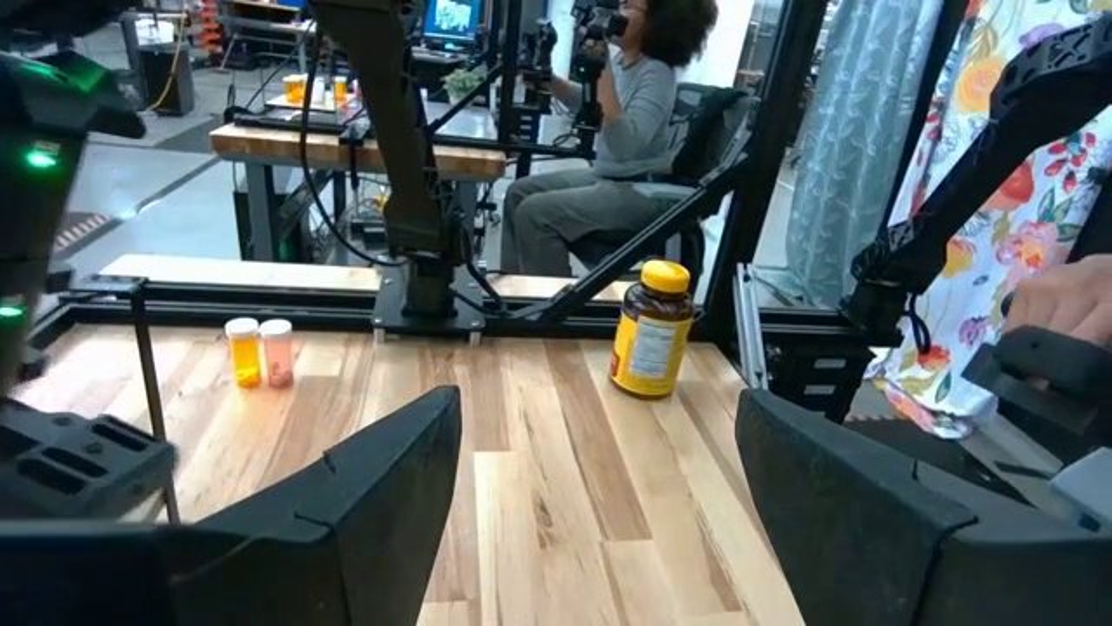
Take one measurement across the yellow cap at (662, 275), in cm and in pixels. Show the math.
Physical span ~ 4.7 cm
Edges: (641, 271), (689, 281)
Apparent span = sqrt((689 - 641)**2 + (281 - 271)**2) = 49 px
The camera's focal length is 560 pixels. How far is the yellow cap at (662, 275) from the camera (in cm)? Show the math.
Depth = focal length * physical span / apparent span = 560 * 4.7 / 49 = 53.7 cm
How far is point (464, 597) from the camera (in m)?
0.366
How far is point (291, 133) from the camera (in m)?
1.518
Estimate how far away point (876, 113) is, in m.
2.440
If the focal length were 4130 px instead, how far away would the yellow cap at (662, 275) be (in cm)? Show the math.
Depth = focal length * physical span / apparent span = 4130 * 4.7 / 49 = 396.1 cm
